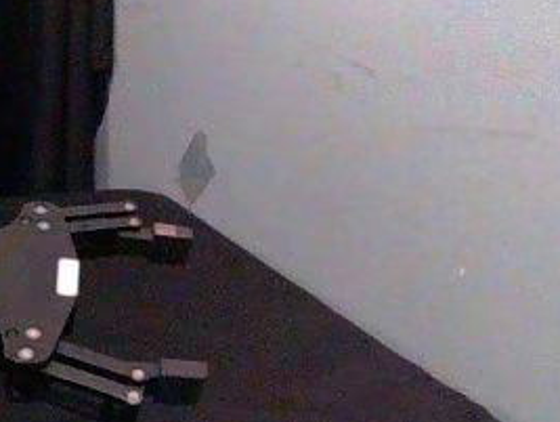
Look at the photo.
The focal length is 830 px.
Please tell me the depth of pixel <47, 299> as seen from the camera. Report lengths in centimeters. About 31 cm.
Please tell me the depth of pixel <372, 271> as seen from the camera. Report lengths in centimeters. About 61 cm.
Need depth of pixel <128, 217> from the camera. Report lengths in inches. About 14 in.
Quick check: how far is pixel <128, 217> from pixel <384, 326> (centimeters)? About 29 cm.
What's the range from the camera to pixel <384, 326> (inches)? About 24 in.
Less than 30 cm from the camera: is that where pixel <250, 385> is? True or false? False.
